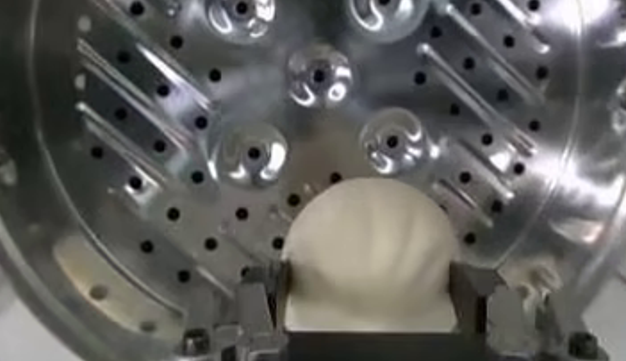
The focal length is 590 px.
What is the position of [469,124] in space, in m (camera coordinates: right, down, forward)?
(0.084, -0.030, 0.310)

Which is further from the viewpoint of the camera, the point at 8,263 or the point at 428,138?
the point at 428,138

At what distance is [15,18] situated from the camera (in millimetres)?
261

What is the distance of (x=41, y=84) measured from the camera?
11.24 inches

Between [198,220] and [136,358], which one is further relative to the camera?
[198,220]

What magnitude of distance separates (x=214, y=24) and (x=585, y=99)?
0.637 ft

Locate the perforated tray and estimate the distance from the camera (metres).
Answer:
(175,92), 0.305 metres

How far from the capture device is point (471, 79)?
1.001ft

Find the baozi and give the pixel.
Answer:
(368, 254)

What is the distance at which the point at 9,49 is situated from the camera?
0.857ft

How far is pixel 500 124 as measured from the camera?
0.311 metres

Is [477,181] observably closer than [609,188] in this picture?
No

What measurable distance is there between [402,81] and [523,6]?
75 mm

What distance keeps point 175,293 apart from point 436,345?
0.623ft

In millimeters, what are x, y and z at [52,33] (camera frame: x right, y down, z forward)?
(-125, -71, 285)

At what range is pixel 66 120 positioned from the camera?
11.77 inches

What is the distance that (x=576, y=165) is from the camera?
300mm

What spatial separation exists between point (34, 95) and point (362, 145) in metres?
0.162

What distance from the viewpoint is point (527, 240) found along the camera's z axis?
1.027 ft
